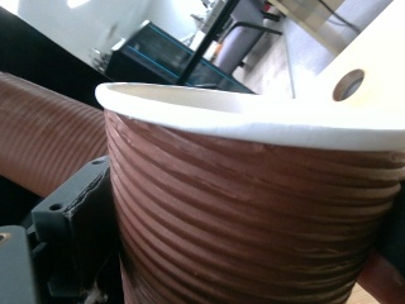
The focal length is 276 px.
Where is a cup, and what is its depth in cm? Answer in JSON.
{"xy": [253, 209], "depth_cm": 5.5}
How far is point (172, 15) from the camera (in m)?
3.682
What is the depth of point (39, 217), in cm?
6.3
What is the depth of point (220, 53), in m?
3.227
